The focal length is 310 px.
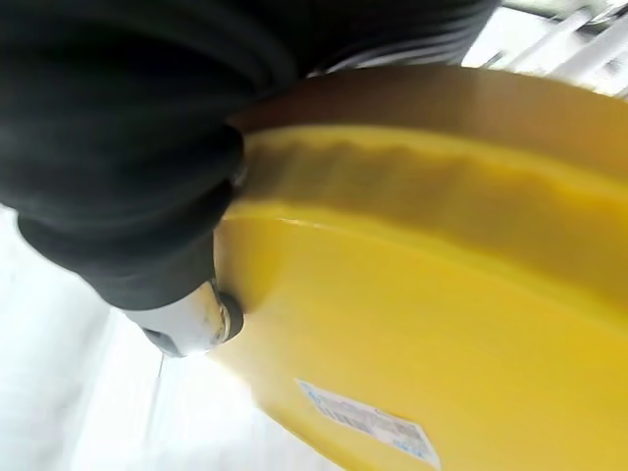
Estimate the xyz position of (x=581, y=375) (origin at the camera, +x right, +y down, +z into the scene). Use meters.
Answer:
(0.069, 0.030, 0.075)

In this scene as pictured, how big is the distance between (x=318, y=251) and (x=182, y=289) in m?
0.040

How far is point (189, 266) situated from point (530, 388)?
100 millimetres

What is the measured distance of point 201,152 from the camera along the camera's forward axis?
0.206ft

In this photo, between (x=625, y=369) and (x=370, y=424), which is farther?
(x=370, y=424)

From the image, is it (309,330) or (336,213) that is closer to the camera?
(336,213)

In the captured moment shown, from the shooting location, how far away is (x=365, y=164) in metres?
0.065

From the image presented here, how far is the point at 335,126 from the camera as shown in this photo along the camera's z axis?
0.066 meters

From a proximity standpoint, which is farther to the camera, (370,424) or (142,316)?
(370,424)

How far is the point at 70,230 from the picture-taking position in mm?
63

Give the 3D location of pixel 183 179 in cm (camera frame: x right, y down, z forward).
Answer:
(-2.4, -1.5, 6.2)

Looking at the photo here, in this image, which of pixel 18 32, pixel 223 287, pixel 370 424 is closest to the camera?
pixel 18 32

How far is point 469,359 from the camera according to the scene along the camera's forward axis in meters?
0.082

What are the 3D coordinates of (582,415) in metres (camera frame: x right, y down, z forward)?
(0.081, 0.047, 0.088)

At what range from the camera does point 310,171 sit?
0.222 ft

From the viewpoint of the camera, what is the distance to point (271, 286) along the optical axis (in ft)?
0.339

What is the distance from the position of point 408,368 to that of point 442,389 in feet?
0.036

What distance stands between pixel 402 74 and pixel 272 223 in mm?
45

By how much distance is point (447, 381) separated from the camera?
0.305ft

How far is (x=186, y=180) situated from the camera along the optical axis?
0.204ft

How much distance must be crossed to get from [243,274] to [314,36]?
0.071 meters

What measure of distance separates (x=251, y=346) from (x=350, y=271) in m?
0.080

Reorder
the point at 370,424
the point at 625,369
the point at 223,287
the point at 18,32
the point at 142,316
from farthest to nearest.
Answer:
the point at 370,424
the point at 223,287
the point at 142,316
the point at 625,369
the point at 18,32
